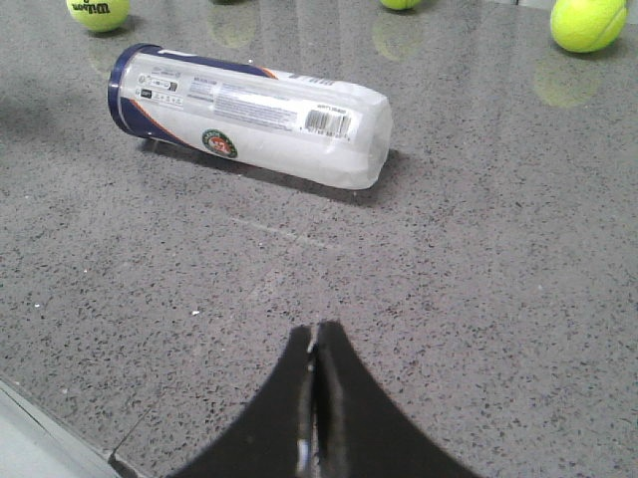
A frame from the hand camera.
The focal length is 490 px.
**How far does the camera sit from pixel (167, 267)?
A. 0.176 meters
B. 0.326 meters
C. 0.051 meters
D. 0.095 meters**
B

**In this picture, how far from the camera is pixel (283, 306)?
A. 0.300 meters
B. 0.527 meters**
A

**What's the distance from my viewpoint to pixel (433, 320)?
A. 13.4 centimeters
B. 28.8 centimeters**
B

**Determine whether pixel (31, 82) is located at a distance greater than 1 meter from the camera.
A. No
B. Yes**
A

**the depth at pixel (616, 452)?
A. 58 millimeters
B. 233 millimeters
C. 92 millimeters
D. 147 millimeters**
B

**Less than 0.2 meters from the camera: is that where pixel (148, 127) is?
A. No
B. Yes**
A

